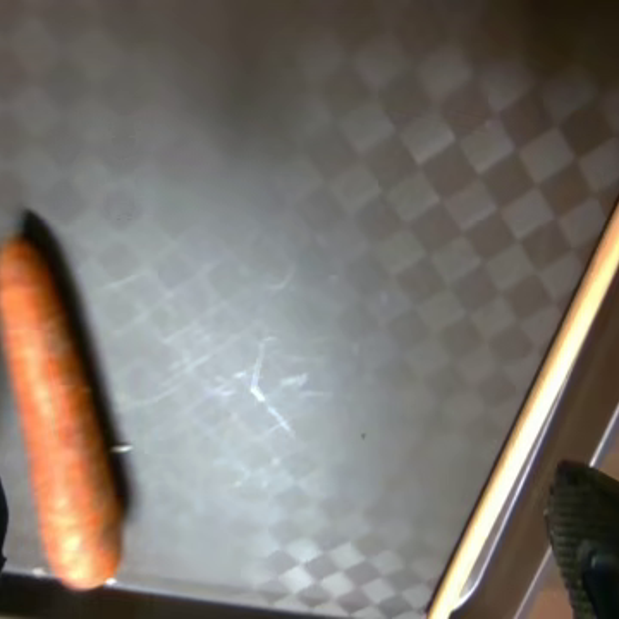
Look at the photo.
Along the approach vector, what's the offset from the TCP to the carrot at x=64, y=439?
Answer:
0.080m in the pointing direction.
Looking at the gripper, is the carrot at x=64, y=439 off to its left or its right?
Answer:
The carrot at x=64, y=439? left.
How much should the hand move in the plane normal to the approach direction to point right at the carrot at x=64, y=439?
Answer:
It's 0.067m left and 0.047m down.
